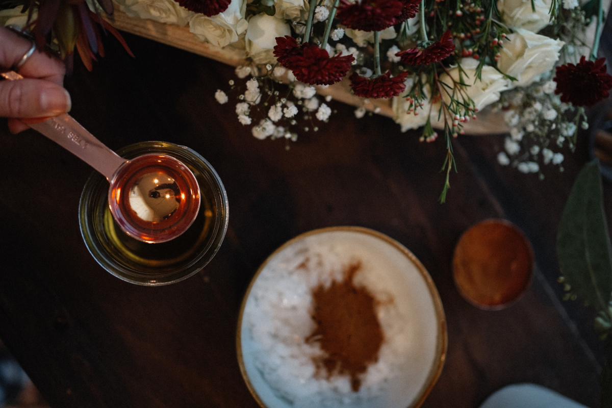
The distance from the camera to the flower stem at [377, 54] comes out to 25.4 centimeters.
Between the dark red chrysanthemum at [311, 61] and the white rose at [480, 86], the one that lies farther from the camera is the white rose.
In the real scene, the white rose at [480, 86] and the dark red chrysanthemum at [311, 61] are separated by 12.2 centimeters, point to point.
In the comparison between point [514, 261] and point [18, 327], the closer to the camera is point [18, 327].
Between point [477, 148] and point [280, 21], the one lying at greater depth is point [477, 148].
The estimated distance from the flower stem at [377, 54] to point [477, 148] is 15.8 centimeters.
